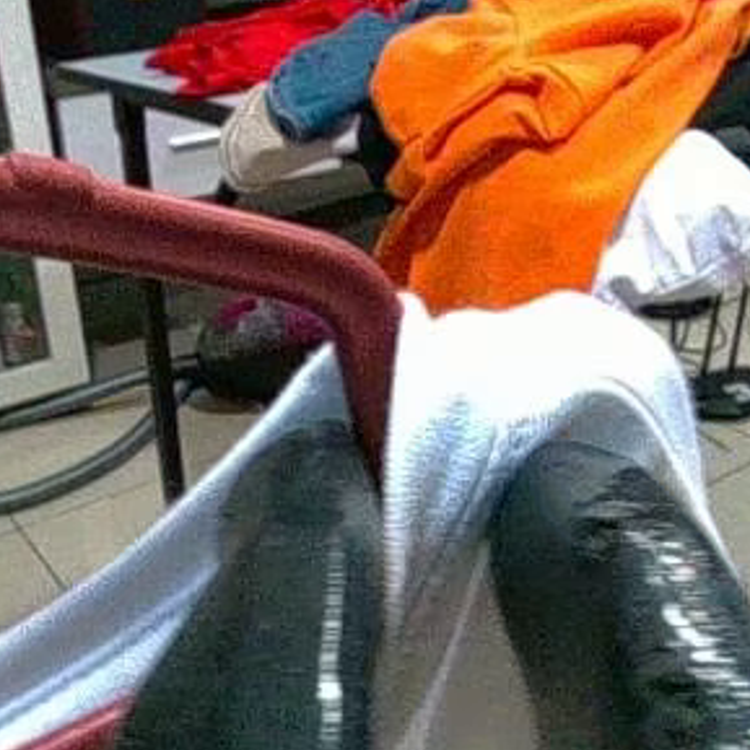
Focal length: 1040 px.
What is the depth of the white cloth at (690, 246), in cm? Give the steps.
Real span: about 7.5 cm
Edge pixels: (634, 198), (735, 284)
Apparent span = sqrt((735 - 634)^2 + (284 - 198)^2) = 133 px
Depth = focal length * real span / apparent span = 1040 * 7.5 / 133 = 58.6 cm
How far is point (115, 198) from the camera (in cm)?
8.6
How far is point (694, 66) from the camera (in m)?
0.635
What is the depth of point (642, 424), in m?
0.095
